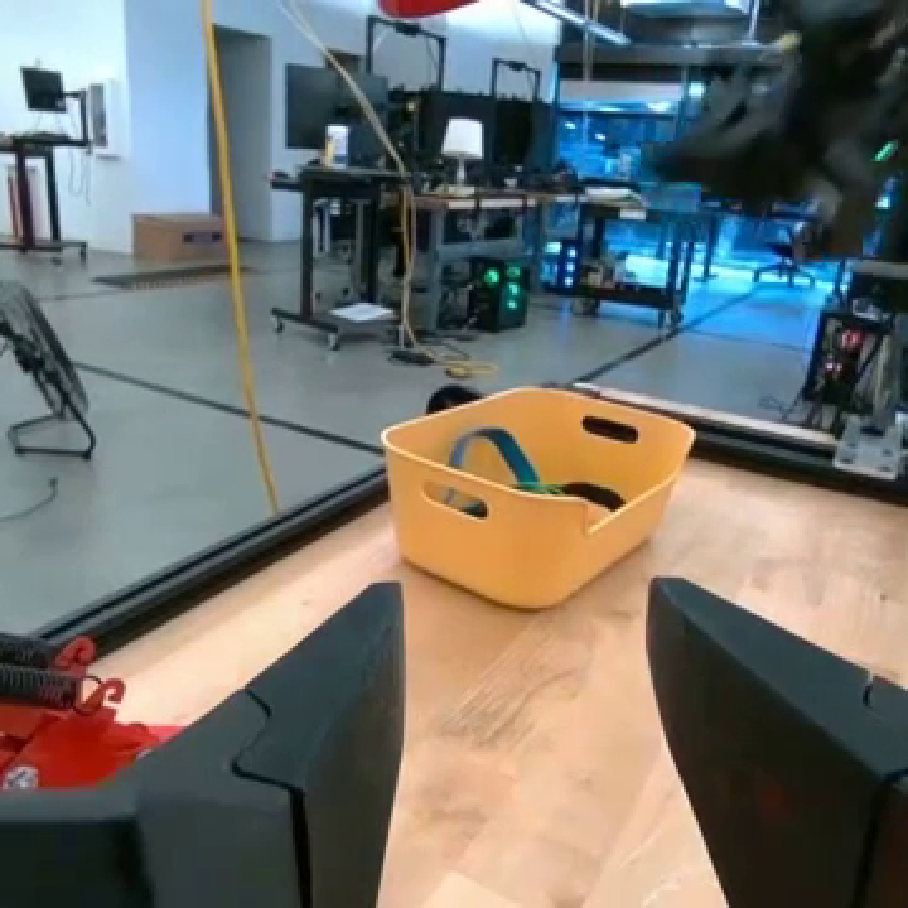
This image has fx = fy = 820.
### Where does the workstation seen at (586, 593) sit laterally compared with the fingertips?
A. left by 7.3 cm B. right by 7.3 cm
B. right by 7.3 cm

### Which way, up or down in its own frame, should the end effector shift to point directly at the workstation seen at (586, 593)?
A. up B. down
B. down

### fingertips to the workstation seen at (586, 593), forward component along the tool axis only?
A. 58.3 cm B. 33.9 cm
B. 33.9 cm

